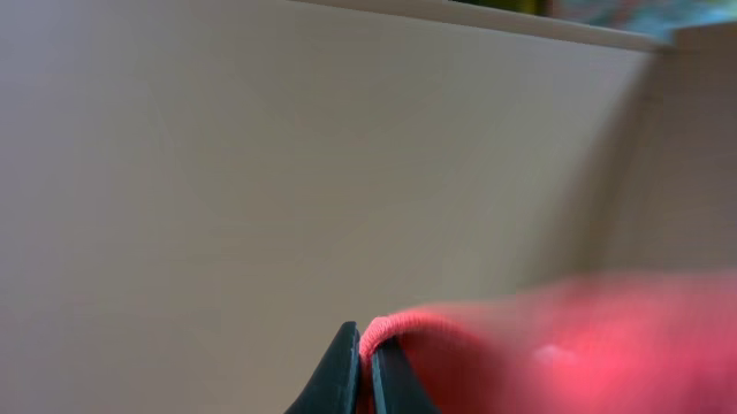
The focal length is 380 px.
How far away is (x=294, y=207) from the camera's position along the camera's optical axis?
491mm

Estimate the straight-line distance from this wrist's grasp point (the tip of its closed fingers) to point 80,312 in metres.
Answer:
0.488

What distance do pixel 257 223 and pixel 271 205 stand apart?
0.097ft

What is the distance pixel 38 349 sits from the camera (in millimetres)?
427

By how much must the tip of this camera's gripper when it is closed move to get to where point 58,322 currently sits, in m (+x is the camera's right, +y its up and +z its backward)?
(-0.360, -0.100, -0.333)

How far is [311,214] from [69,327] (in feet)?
1.021

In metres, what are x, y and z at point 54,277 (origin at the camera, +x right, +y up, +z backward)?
(-0.359, -0.080, -0.421)

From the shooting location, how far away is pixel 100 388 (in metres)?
0.451

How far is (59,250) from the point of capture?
41.7 centimetres

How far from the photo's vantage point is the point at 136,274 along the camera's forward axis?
1.463 feet

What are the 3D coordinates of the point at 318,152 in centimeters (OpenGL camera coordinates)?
(-6.6, 7.2, -48.6)

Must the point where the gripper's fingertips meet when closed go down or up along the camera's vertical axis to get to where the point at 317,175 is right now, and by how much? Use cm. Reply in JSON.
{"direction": "up", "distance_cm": 7.7}

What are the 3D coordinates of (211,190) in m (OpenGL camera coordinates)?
(-0.193, 0.021, -0.454)

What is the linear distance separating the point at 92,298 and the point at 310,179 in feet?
0.961

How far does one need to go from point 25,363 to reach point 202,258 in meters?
0.222

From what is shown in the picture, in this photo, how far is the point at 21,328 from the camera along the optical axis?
1.375 feet

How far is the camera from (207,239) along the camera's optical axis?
18.28 inches

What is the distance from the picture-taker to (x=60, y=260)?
419mm

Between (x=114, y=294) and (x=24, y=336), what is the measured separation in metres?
0.099

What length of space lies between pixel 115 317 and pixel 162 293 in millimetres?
59

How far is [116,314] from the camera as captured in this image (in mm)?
447
